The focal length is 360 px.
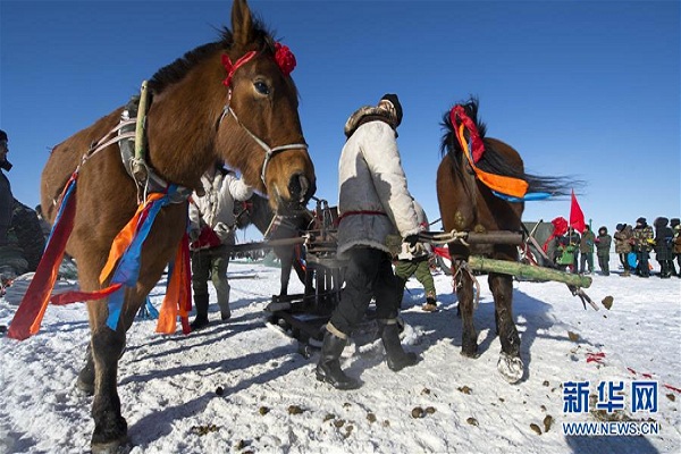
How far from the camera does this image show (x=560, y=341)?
4.24 meters

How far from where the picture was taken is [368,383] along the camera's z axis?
301 cm

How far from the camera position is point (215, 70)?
2381 mm

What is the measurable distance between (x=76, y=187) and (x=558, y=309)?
757 cm

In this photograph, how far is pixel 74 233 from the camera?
2.29 m

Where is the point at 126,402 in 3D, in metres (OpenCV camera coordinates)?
(-1.58, 1.29, 2.63)

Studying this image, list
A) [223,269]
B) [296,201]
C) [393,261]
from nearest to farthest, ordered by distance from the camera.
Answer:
[296,201] < [393,261] < [223,269]

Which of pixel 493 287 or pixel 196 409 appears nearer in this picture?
pixel 196 409

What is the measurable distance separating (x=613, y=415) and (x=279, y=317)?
11.9 ft

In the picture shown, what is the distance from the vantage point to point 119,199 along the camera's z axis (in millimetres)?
2273

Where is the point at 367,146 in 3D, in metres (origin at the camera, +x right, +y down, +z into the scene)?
(0.23, -0.69, 3.07)

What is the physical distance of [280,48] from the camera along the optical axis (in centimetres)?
236

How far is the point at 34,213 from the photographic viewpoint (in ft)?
25.3

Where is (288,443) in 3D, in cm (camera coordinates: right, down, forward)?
(-31, 129, 213)

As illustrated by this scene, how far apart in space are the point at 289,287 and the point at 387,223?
27.3 ft

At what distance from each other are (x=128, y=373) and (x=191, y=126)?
2369 millimetres

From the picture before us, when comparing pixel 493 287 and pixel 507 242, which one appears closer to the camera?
pixel 507 242

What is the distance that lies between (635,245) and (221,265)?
16976mm

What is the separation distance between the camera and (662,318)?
6.22 metres

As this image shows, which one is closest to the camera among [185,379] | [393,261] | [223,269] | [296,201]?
[296,201]

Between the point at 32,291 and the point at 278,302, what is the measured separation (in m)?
2.97

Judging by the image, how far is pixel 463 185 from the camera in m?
3.81
